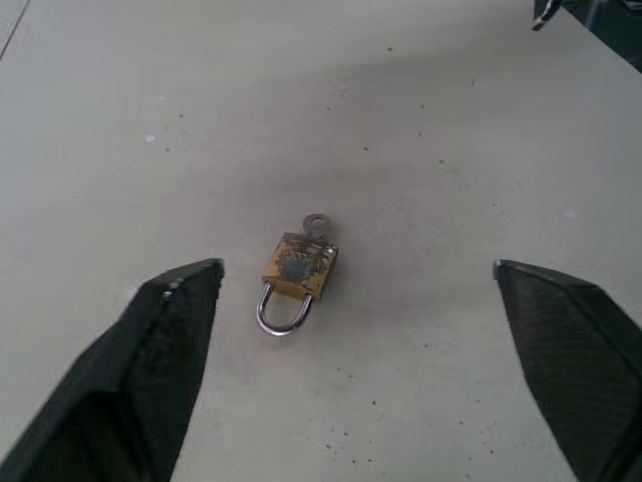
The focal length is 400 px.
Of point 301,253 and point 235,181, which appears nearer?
point 301,253

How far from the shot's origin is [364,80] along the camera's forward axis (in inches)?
8.96

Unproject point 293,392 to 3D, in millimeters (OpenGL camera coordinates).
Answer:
(-9, -50, -131)

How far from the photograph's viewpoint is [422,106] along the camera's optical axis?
212mm

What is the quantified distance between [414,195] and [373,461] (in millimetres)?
109

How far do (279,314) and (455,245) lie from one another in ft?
0.253

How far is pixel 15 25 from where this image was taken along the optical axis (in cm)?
26.9

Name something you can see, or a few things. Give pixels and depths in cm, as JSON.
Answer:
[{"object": "key", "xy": [317, 225], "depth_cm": 16.9}, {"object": "brass padlock", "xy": [299, 272], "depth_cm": 14.5}]

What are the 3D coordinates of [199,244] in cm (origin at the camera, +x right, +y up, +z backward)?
(-5.1, -0.1, -16.5)

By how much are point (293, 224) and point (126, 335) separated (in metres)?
0.111

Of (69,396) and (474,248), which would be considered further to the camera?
(474,248)

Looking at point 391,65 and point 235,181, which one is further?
point 391,65

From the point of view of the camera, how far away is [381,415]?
127 mm

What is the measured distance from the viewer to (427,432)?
0.406ft

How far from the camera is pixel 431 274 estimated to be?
0.511ft

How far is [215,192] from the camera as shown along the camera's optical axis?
0.181 metres

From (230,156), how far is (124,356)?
5.82 inches

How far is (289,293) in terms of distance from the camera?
14.8cm
